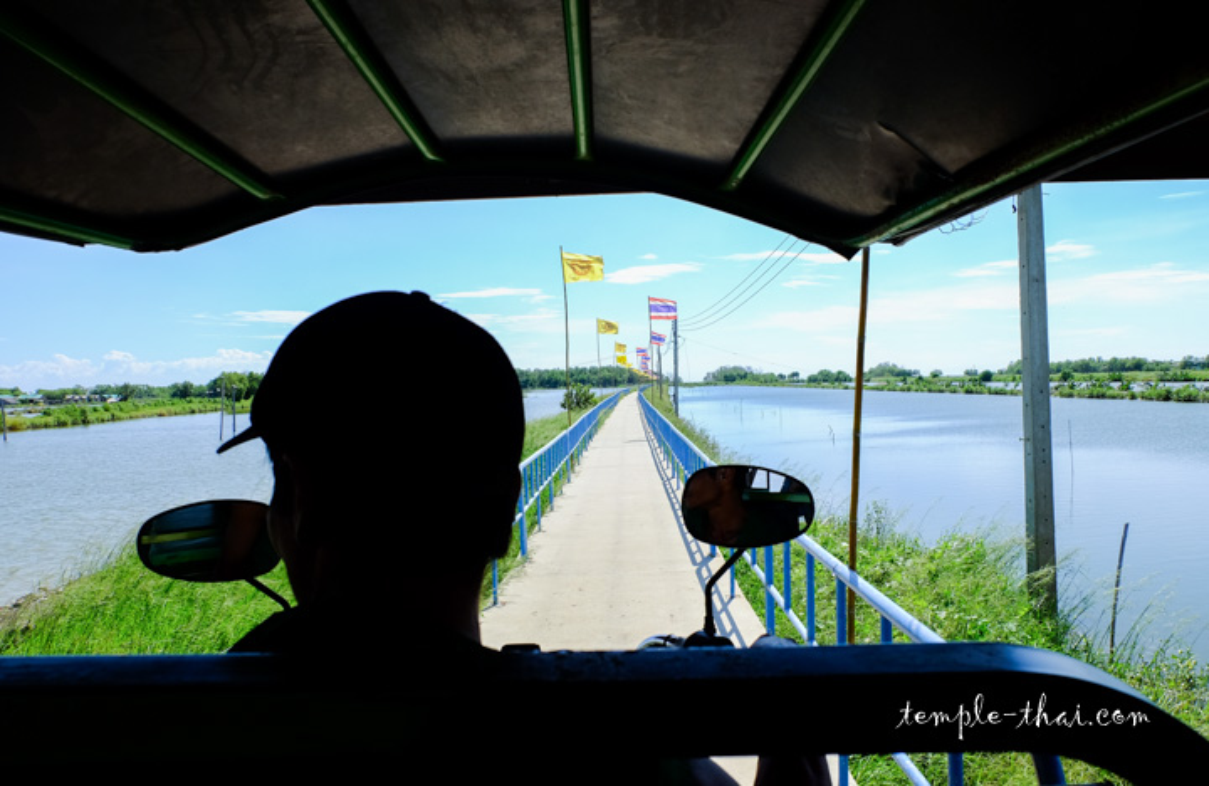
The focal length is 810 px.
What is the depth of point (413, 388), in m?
0.59
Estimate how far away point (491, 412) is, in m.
0.60
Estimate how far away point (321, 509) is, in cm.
59.3
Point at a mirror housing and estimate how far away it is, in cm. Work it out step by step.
Location: (209, 541)
Edge pixels: (136, 544), (269, 539)
Apparent size = sqrt((269 - 136)^2 + (544 - 539)^2) = 133 px
Actual size ≈ 13.2 cm
Depth = focal length * actual size / apparent size = 810 * 13.2 / 133 = 80.4 cm
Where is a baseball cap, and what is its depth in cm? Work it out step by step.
Location: (383, 377)
Edge pixels: (259, 387), (514, 370)
Apparent size = sqrt((514 - 259)^2 + (387 - 370)^2) = 256 px
Actual size ≈ 18.8 cm
Depth = focal length * actual size / apparent size = 810 * 18.8 / 256 = 59.5 cm
